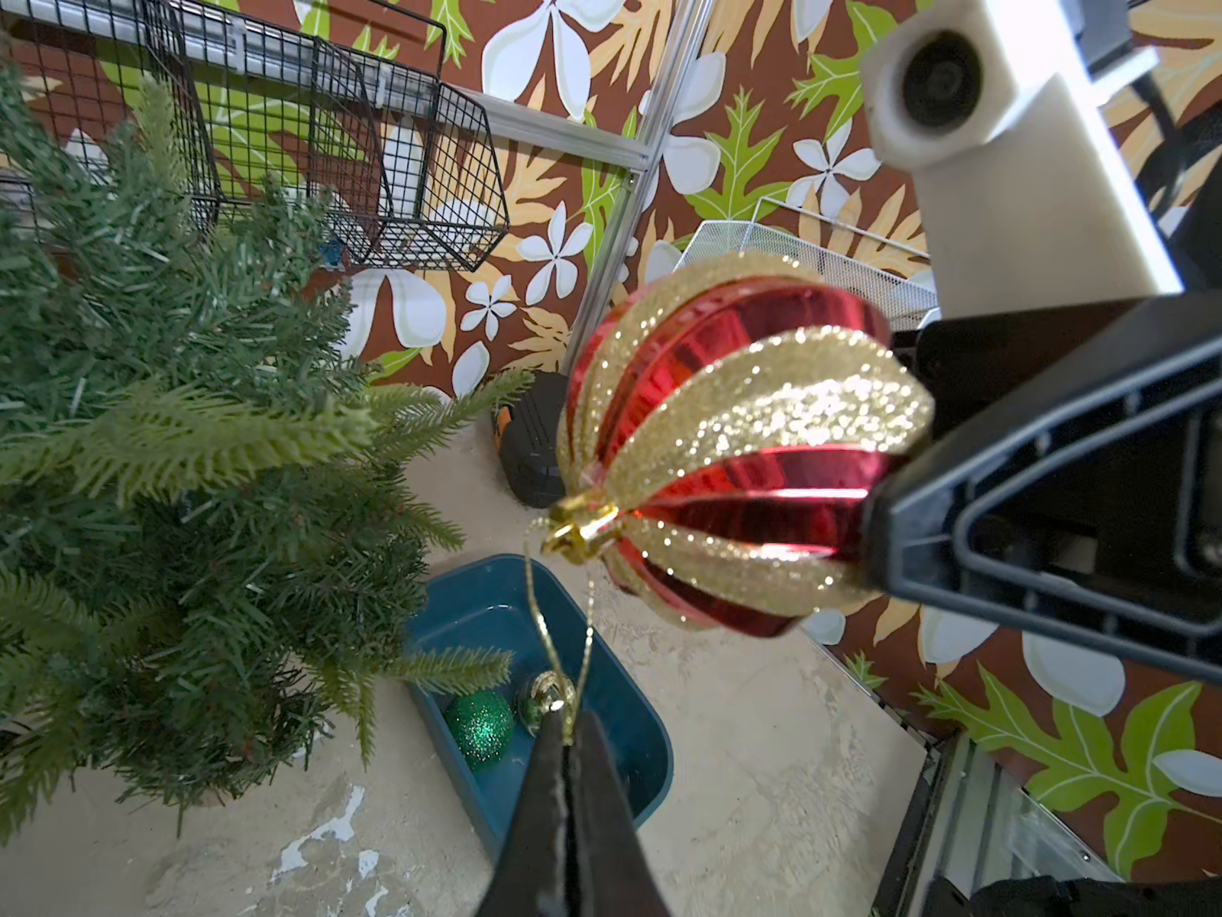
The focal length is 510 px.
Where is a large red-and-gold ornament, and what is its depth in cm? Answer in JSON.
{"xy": [746, 409], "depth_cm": 8.1}
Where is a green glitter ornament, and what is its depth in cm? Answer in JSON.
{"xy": [481, 720], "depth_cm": 39.7}
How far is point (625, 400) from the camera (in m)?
0.091
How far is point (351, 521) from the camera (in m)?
0.232
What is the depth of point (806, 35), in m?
0.593
